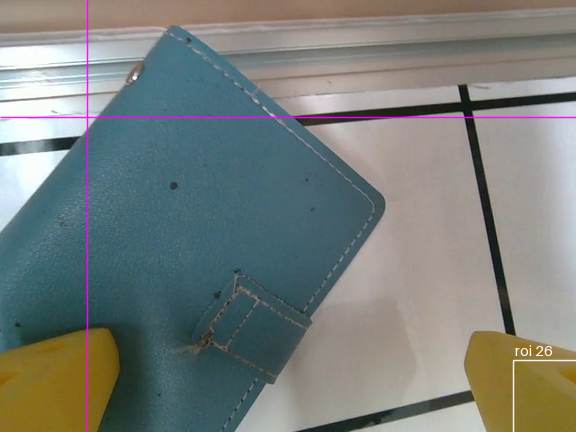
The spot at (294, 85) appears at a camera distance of 119 millimetres.
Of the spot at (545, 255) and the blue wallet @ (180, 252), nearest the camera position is the blue wallet @ (180, 252).
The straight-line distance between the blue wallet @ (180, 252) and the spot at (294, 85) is 67 millimetres.
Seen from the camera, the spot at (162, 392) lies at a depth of 93 millimetres.
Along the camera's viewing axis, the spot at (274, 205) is 99 millimetres out.
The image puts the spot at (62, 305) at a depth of 88 millimetres.
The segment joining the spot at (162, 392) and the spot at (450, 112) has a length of 128 millimetres.
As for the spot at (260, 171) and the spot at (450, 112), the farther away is the spot at (450, 112).
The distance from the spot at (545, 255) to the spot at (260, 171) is 107 millimetres.
